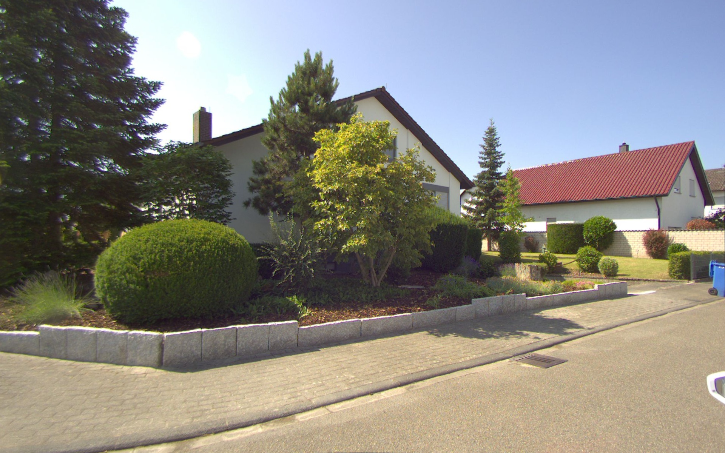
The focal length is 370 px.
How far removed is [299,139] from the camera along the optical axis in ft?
31.1

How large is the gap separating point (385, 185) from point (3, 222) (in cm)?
784

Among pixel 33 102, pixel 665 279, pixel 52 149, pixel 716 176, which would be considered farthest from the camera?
pixel 716 176

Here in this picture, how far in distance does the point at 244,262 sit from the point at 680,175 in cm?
3397

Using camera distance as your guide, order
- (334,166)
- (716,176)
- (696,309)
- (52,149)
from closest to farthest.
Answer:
1. (334,166)
2. (696,309)
3. (52,149)
4. (716,176)

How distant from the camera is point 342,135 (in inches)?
278

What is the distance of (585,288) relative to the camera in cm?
936

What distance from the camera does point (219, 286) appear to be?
5.58 meters

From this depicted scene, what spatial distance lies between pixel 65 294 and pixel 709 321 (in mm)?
11548

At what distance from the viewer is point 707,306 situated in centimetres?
819

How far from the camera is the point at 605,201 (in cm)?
2752

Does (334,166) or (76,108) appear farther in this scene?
(76,108)

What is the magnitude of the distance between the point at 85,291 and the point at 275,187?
14.3ft

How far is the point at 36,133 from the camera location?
8.42 metres

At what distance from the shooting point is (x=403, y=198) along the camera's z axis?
747 cm

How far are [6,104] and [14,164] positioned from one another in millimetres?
1227

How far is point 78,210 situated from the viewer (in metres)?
10.3

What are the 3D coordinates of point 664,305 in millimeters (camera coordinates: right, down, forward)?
(6730, 1654, 8356)

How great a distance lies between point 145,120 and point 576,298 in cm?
1202

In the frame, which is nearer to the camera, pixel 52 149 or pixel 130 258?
pixel 130 258

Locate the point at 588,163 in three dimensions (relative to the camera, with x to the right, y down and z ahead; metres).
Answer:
(19.04, -5.39, 31.75)

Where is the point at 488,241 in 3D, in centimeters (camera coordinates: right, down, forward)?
(1009, 92, 3043)

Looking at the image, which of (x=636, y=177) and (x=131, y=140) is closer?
(x=131, y=140)
